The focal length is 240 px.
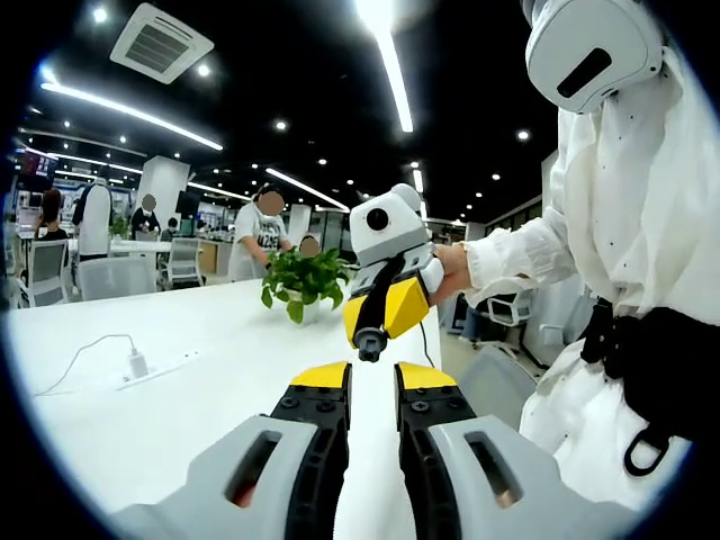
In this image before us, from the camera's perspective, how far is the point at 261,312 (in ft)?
2.96

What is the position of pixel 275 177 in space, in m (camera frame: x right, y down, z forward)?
(-2.279, -2.092, 5.234)

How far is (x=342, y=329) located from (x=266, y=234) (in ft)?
3.70

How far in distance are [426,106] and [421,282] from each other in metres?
3.08

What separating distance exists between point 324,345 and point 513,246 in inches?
23.74

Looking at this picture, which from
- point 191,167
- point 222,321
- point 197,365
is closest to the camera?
point 197,365

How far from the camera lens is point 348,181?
549.3cm

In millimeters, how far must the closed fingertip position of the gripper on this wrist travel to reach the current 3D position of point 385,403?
413

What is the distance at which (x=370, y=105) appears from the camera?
2.65 m

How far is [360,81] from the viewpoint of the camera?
7.117ft

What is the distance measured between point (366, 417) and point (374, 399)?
0.222ft

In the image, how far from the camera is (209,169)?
485.0cm

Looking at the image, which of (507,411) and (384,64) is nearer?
(507,411)

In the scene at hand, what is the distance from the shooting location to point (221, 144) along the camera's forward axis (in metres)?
3.51

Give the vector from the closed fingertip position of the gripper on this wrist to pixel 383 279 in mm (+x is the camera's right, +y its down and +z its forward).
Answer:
(10, -44, 98)

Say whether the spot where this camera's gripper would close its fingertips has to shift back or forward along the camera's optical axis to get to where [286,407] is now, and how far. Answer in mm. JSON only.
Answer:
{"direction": "back", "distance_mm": 46}

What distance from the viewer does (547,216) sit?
31.6 centimetres

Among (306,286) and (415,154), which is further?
(415,154)

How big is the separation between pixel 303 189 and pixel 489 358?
5.78 meters

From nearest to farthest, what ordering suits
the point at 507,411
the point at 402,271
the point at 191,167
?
the point at 402,271 → the point at 507,411 → the point at 191,167

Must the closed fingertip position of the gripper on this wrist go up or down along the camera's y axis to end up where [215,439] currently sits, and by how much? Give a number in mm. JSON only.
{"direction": "down", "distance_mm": 219}

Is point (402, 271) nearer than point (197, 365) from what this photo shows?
Yes

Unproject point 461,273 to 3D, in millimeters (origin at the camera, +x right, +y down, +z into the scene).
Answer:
(132, 16, 320)

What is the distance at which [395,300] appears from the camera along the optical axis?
151 millimetres

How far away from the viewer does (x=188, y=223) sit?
3194 mm

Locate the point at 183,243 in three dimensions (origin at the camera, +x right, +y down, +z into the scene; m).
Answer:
(-2.456, -0.257, 2.463)

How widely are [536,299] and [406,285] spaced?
9.766 ft
